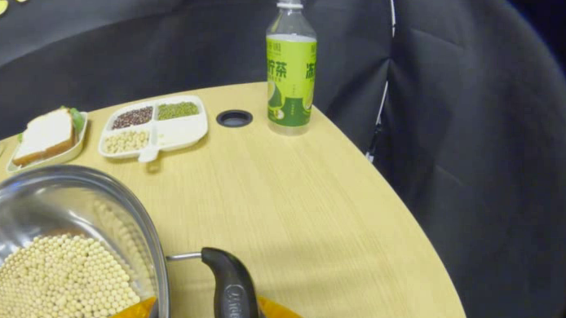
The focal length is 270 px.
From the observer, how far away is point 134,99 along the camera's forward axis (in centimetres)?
56.0

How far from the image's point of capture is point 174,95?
47.1 cm

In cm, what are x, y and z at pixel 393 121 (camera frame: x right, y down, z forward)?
(37.3, -14.7, 81.2)

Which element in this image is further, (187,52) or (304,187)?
(187,52)

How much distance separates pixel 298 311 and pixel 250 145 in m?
0.239

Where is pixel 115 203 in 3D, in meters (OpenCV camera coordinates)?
(-0.116, 0.033, 0.154)

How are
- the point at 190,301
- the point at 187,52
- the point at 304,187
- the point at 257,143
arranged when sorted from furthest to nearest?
the point at 187,52
the point at 257,143
the point at 304,187
the point at 190,301

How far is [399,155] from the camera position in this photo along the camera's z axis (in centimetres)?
82.9

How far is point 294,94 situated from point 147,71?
0.410 metres

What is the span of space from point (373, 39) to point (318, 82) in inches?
9.72

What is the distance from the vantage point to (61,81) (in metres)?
0.437

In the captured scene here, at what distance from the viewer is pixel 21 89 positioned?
38.2 cm

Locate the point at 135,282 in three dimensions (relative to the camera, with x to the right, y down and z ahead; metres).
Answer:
(-0.100, 0.099, 0.144)

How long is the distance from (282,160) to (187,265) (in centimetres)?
18.3

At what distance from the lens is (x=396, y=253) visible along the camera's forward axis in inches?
8.90

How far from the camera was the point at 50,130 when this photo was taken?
30.0cm

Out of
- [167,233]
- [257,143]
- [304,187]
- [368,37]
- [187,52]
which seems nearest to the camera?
[167,233]

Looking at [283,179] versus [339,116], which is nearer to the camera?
[283,179]

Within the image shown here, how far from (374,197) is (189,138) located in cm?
24.7

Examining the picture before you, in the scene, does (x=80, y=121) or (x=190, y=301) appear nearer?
(x=190, y=301)

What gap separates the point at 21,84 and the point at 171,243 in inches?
24.63

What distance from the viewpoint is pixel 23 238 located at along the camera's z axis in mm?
143

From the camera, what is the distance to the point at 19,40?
1.045 ft
